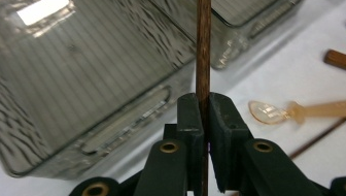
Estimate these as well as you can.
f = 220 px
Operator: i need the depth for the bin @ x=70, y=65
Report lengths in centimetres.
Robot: 25.7 centimetres.
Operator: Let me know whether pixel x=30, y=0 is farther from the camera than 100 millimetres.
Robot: Yes.
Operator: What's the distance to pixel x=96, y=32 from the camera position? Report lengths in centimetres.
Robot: 27.4 centimetres.
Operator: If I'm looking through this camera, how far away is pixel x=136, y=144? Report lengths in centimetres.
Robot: 22.2 centimetres.
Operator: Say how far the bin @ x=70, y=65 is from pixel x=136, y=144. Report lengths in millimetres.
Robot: 120 millimetres.
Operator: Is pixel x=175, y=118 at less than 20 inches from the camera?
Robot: Yes.
